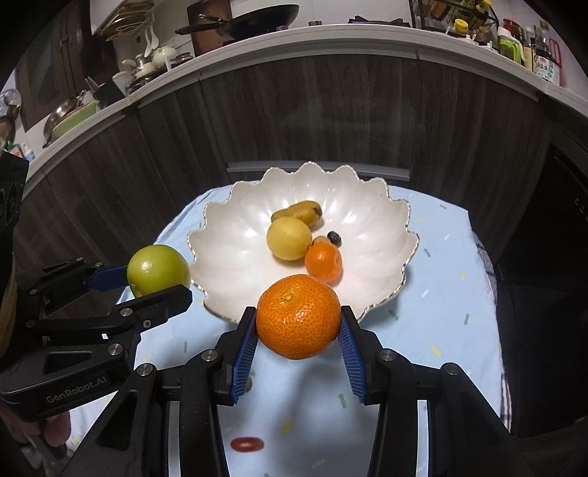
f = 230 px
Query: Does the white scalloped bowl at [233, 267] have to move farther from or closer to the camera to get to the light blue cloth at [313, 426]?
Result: closer
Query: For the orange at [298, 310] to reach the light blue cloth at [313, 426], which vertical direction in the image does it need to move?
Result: down
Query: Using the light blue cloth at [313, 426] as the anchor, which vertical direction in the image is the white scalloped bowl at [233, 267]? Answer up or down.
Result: up
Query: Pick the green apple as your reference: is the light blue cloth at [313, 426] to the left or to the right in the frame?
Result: right
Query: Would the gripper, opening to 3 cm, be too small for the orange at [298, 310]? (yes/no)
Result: yes
